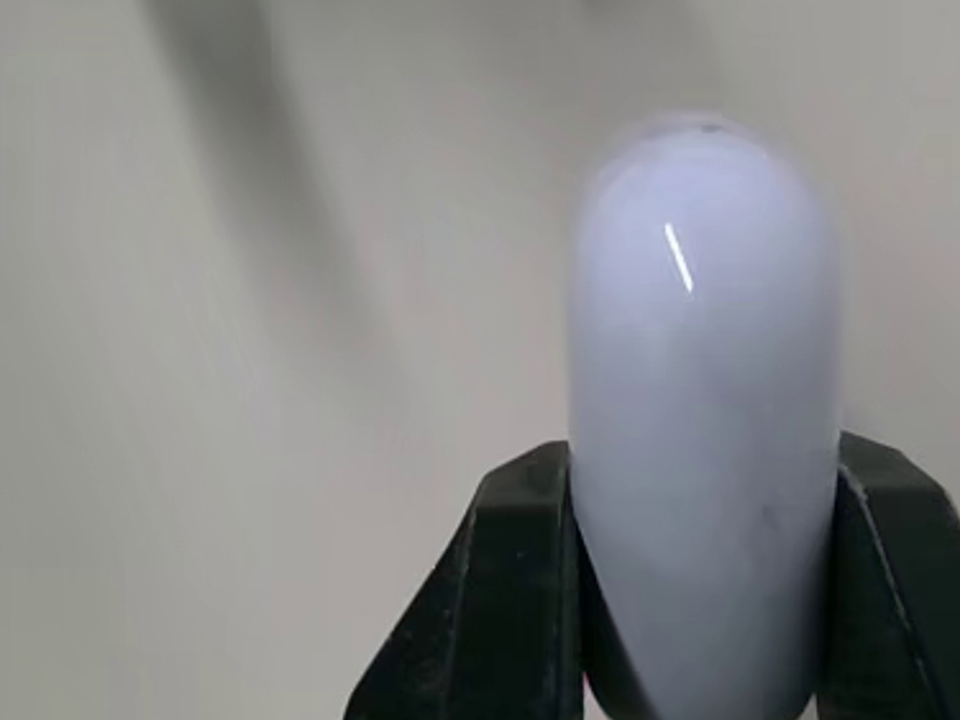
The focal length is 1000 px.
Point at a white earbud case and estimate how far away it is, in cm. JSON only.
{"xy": [702, 390], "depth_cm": 6.8}
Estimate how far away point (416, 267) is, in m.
0.187
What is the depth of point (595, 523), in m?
0.074
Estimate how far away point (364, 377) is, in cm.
18.2
